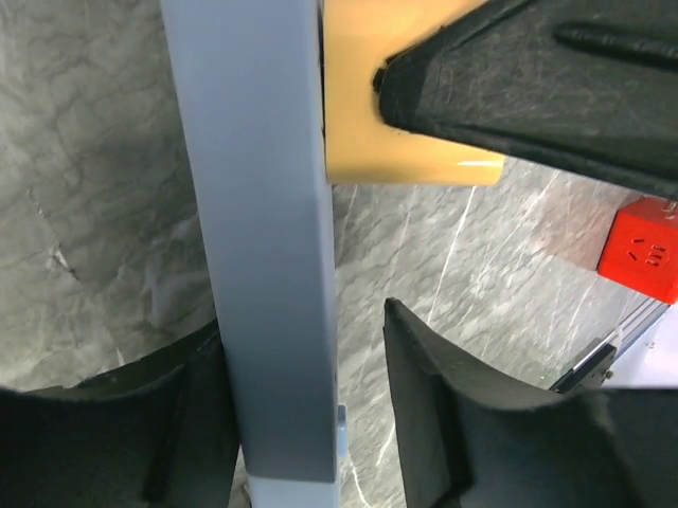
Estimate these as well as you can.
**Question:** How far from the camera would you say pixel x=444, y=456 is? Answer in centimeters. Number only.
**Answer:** 6.4

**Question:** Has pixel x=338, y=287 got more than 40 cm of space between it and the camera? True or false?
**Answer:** False

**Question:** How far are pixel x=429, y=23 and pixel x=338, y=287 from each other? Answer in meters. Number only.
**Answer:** 0.111

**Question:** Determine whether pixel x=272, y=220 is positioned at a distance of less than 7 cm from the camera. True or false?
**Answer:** False

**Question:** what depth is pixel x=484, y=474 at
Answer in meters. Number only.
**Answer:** 0.056

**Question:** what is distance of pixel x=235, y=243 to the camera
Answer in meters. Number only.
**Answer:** 0.090

